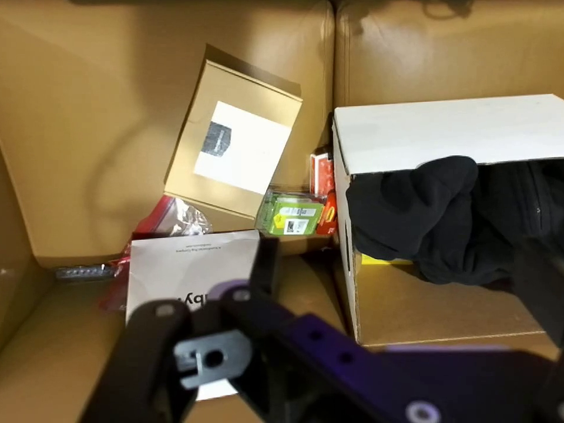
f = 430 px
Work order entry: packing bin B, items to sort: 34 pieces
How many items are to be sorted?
There are 34 pieces to be sorted.
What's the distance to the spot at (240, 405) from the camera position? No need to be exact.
63 centimetres.
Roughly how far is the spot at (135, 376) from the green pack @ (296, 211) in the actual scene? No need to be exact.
74 centimetres
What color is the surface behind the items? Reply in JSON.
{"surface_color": "tan"}
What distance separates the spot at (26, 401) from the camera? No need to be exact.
64 centimetres, roughly.
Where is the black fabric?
In the open box on the right
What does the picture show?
A robot gripper or similar device is above a tan surface holding several boxes and small packages, including an open box with black fabric inside.
